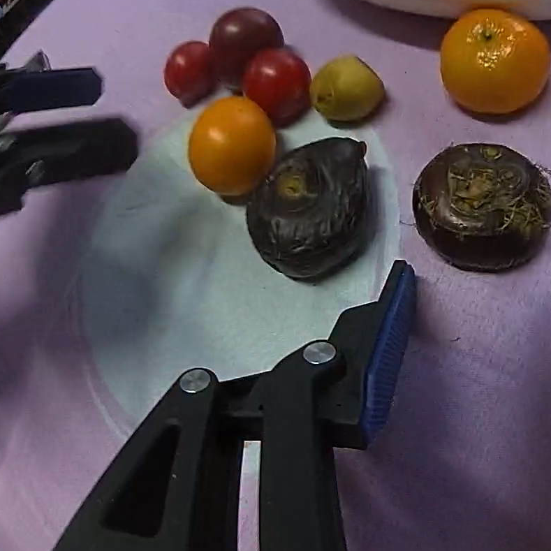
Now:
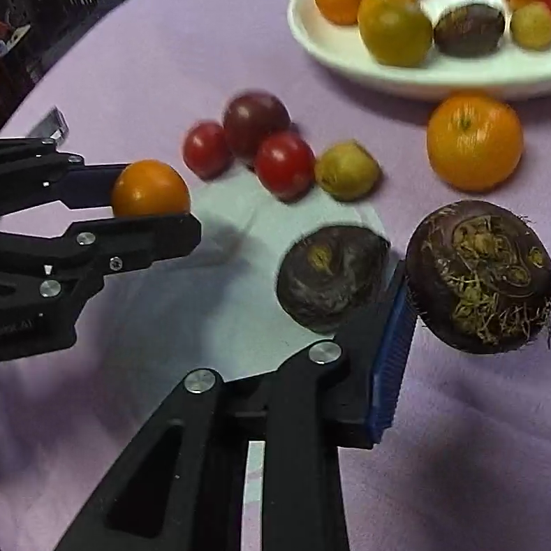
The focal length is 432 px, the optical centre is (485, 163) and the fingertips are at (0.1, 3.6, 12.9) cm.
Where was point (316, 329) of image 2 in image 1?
[294, 274]
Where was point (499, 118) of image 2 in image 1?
[525, 33]
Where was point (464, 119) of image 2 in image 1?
[486, 32]
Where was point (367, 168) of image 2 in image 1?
[370, 85]
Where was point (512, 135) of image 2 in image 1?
[539, 53]
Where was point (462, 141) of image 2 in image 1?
[483, 56]
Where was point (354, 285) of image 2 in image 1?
[342, 211]
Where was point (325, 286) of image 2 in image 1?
[305, 215]
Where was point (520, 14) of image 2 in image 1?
out of view
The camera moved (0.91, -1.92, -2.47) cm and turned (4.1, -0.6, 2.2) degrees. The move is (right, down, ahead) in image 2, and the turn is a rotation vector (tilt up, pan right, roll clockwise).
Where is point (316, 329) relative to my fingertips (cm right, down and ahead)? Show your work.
In image 1: (294, 274)
Lens distortion: too large to triangulate
Depth ≈ 14.7 cm
Right of the camera ≈ -6.5 cm
Down from the camera ≈ 6.3 cm
From the fingertips = (right, down, depth) - fingertips = (-6.5, 6.3, 14.7) - (0.1, 3.6, 12.9) = (-6.6, 2.7, 1.8) cm
Between the fingers? no
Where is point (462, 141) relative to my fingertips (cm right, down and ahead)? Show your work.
In image 1: (483, 56)
Lens distortion: small
With the camera's turn undone = (483, 56) rotated by (-4.1, 0.6, -2.2) degrees = (484, 88)
Disparity in y = 88 - 141 = -53 px
Pixels from centre = 88 - 163 = -75 px
Depth = (focal length × move down - pixels from centre × move ahead) / disparity = (432 × (-1.92) - (-75) × (-2.47)) / (-53) = (-829.44 - 185.25) / (-53) = -1014.69 / (-53) = 19.1 cm
Right of the camera = (x - centre x) × depth / focal length = (462 - 485) × 19.1 / 432 = -1.0 cm
Down from the camera = (y - centre y) × depth / focal length = (141 - 163) × 19.1 / 432 = -1.0 cm
From the fingertips = (right, down, depth) - fingertips = (-1.0, -1.0, 19.1) - (0.1, 3.6, 12.9) = (-1.1, -4.6, 6.2) cm
Between the fingers? no
